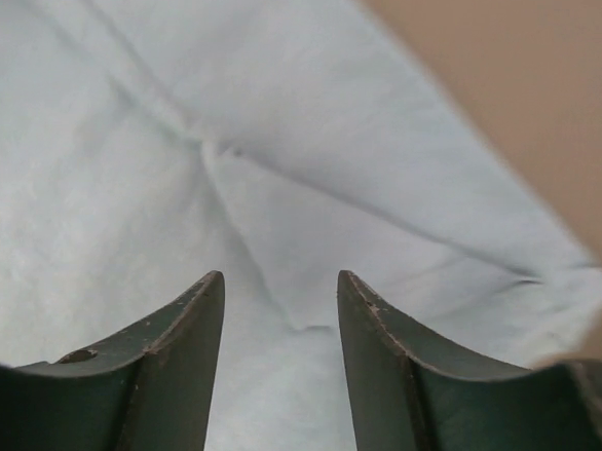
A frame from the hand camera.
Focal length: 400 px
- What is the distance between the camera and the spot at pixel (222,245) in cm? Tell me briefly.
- The spot at pixel (222,245) sits 23.4 cm from the camera.
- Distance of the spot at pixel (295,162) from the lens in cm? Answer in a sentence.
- The picture puts the spot at pixel (295,162) at a depth of 23.8 cm.
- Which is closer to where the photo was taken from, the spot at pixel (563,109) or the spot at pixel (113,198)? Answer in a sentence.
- From the camera's viewpoint, the closer of the spot at pixel (563,109) and the spot at pixel (113,198) is the spot at pixel (113,198).
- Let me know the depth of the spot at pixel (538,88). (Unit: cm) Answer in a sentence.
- From the lens, the spot at pixel (538,88) is about 26.8 cm away.
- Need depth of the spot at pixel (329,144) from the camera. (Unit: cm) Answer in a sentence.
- The z-distance from the camera to the spot at pixel (329,144) is 24.1 cm.
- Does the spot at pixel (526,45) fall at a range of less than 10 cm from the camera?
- nope
